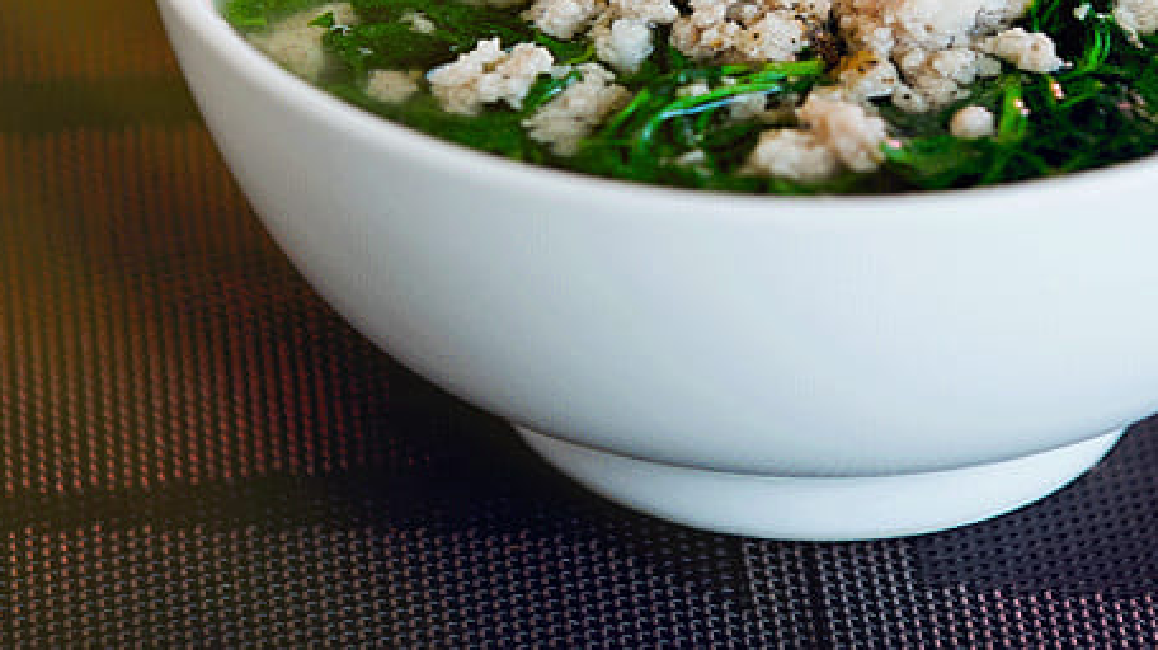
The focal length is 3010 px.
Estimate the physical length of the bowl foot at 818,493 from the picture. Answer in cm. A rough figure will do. 8 cm.
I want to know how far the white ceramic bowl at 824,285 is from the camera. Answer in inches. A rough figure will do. 13 in.
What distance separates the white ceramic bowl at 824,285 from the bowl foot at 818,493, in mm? 66 mm.
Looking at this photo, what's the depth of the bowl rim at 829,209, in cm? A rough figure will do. 33 cm.
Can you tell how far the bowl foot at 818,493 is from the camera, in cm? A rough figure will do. 40 cm.
